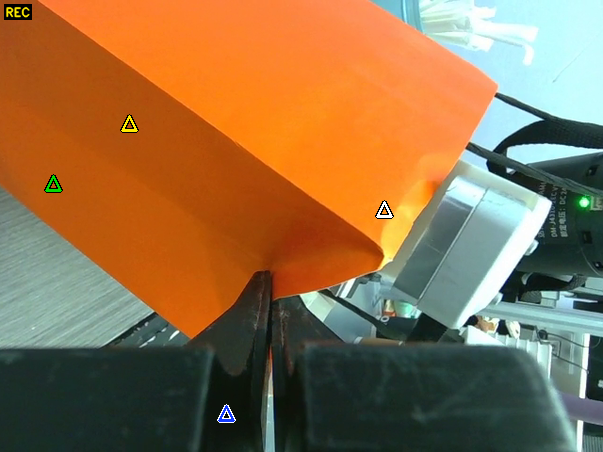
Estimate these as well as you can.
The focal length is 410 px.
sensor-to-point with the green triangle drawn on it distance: 17.2 centimeters
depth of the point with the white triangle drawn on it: 11.3 centimeters
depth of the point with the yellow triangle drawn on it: 12.3 centimeters
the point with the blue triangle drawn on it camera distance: 5.0 centimeters
